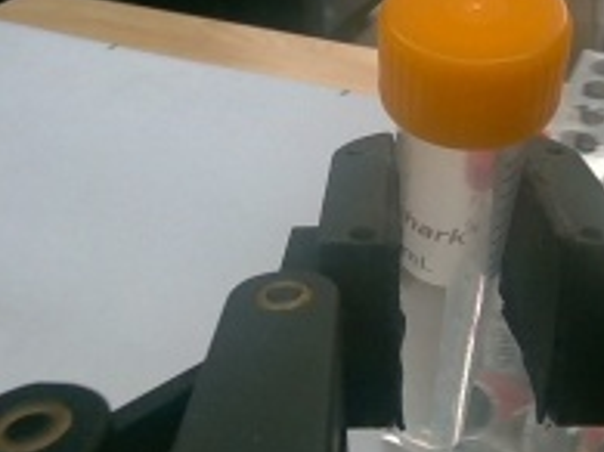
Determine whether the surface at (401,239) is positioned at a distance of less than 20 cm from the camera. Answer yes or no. Yes
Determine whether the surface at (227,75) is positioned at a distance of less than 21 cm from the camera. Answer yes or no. No
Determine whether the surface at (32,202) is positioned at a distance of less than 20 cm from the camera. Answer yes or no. No
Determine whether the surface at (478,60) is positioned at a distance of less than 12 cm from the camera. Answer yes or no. Yes
